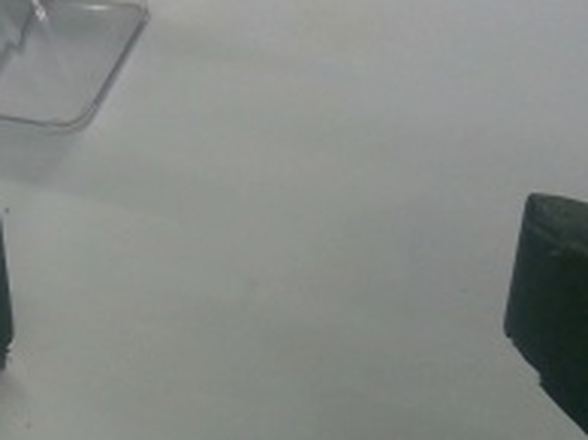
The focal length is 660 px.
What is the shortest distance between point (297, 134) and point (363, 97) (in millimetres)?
23

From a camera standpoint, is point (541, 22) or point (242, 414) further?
point (541, 22)

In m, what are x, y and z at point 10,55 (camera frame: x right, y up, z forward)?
(-0.081, 0.047, 0.179)

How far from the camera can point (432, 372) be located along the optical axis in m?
0.15

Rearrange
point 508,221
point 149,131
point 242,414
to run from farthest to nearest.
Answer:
point 149,131 > point 508,221 > point 242,414

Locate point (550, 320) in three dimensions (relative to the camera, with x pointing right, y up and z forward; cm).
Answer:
(3.4, -1.4, 9.2)

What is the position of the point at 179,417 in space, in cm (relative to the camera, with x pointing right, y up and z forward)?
(-2.6, -4.4, 14.4)

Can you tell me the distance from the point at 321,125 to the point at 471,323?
71 mm

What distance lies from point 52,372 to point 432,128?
12.0 centimetres

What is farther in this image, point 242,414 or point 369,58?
point 369,58

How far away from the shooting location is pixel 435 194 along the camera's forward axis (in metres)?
0.17

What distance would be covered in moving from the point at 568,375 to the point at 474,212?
85mm

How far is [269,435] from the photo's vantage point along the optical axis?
0.14 meters

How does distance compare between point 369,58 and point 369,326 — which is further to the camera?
point 369,58

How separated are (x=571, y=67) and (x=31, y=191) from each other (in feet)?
0.52

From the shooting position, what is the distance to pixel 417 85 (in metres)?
0.20

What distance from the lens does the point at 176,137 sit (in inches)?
7.54

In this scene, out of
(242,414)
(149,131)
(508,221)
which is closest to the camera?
(242,414)

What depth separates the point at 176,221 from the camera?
175 millimetres

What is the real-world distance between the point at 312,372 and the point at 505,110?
0.09 m

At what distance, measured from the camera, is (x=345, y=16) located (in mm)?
216

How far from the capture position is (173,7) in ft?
0.74

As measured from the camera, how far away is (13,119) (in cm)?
20.0
